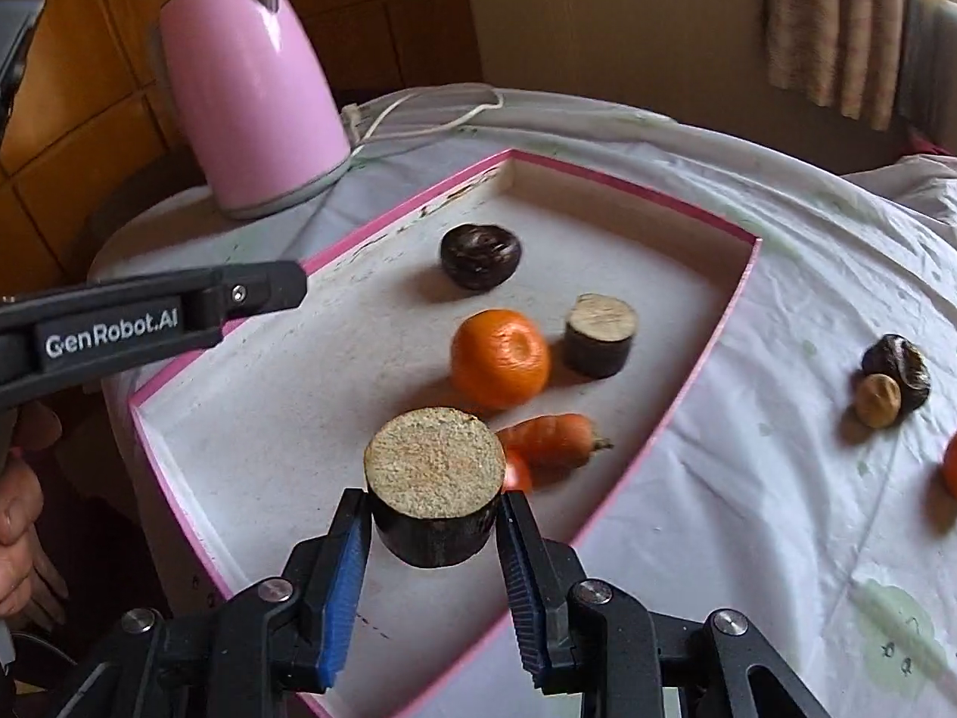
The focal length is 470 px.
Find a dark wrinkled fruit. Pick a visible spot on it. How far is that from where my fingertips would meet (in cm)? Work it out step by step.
Where the fingertips would meet: at (435, 508), depth: about 12.9 cm
Dark wrinkled fruit: at (480, 256), depth: about 23.2 cm
Forward = object depth - fingertip depth = 23.2 - 12.9 = 10.3 cm
Right of the fingertips: about 2.4 cm
Down from the fingertips: about -10.0 cm
Straight-line distance = sqrt(forward^2 + right^2 + down^2) = sqrt(10.3^2 + 2.4^2 + (-10.0)^2) = 14.6 cm
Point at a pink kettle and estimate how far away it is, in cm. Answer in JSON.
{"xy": [254, 86], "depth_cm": 31.1}
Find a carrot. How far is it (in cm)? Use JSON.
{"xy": [545, 438], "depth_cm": 16.2}
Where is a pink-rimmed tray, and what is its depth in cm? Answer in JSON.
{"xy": [612, 230], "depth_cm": 26.7}
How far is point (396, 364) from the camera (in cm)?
22.0
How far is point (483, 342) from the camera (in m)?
0.173
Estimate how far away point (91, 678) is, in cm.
4.7
